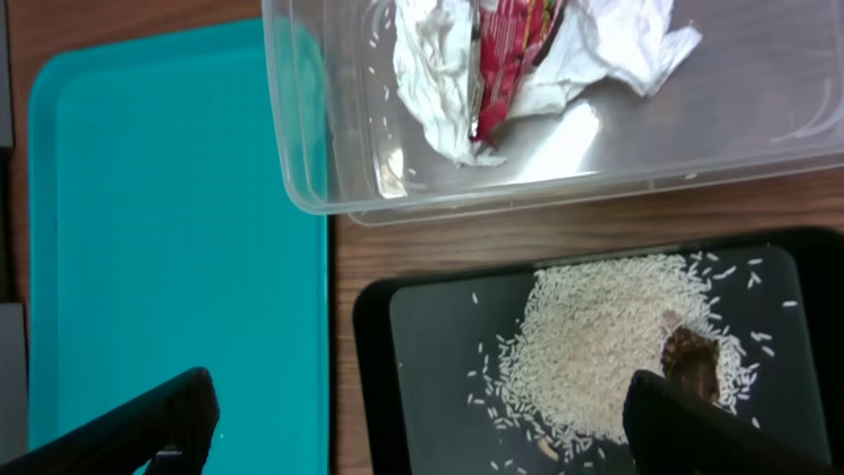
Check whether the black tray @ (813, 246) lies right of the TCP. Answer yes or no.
Yes.

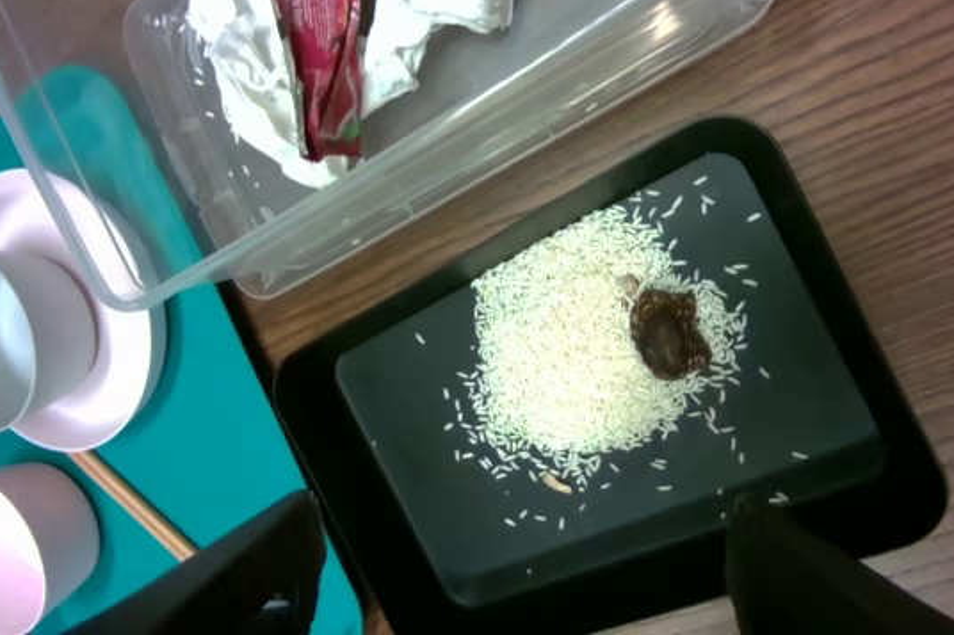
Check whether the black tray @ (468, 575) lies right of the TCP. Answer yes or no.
No.

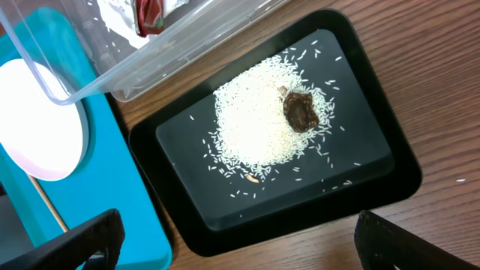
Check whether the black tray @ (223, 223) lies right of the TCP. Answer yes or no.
No.

